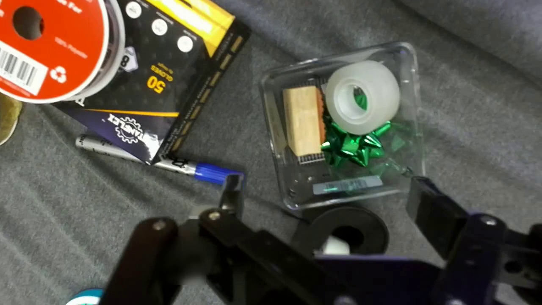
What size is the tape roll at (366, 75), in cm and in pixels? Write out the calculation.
Physical span ≈ 5.2 cm
Edges: (331, 115), (393, 75)
Span in the image = √((393 − 331)² + (115 − 75)²) = 74 px
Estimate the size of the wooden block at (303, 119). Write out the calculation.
Physical span ≈ 5.3 cm
Edges: (300, 87), (307, 154)
Span in the image = √((307 − 300)² + (154 − 87)²) = 67 px
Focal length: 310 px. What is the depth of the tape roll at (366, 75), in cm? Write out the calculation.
Distance = focal length × physical span / span in the image = 310 × 5.2 / 74 = 21.8 cm
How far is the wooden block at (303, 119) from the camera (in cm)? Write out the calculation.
Distance = focal length × physical span / span in the image = 310 × 5.3 / 67 = 24.5 cm
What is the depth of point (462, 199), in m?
0.295
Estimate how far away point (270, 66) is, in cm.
27.8
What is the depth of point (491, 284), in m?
0.076
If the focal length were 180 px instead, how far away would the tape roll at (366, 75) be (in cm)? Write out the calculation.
Distance = focal length × physical span / span in the image = 180 × 5.2 / 74 = 12.6 cm
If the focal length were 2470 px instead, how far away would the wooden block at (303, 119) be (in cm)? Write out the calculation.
Distance = focal length × physical span / span in the image = 2470 × 5.3 / 67 = 195.4 cm
